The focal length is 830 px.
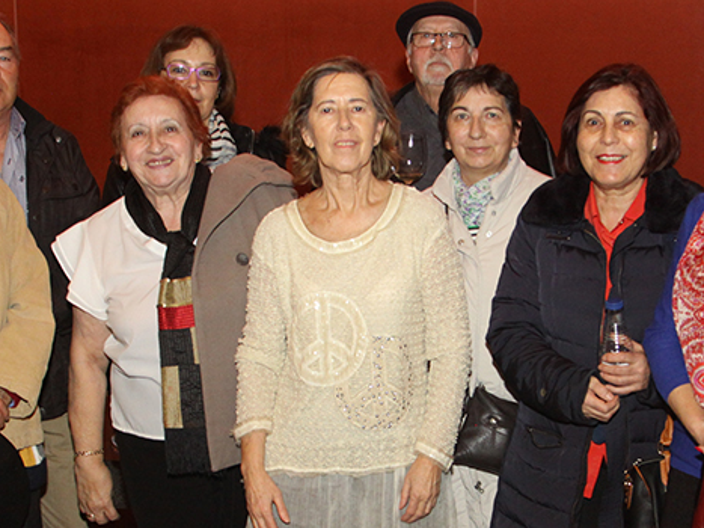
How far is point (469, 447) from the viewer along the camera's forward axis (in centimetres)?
251

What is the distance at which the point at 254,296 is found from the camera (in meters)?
2.29

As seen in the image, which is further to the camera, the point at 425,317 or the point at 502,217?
the point at 502,217

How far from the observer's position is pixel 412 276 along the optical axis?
7.20 feet

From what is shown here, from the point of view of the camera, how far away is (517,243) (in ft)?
7.97

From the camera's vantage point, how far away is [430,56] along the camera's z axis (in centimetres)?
367

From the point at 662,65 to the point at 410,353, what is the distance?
3.30m

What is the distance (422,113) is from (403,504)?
2.04 metres

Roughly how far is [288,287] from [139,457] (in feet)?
2.87

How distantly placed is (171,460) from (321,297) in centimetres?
78

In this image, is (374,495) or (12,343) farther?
(12,343)

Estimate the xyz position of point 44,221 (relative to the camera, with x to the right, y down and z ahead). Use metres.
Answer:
(-1.21, -0.17, 3.33)

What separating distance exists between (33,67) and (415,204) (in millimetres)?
4860

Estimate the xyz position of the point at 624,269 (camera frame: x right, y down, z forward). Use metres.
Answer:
(0.76, 0.01, 2.25)

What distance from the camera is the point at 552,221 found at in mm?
2347

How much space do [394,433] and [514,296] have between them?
54 cm

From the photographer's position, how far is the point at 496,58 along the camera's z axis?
507cm

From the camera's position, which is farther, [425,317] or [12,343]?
[12,343]

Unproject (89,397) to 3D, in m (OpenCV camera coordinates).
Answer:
(-0.84, 0.43, 2.72)

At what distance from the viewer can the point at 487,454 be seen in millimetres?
2501

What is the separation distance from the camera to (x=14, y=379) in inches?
110
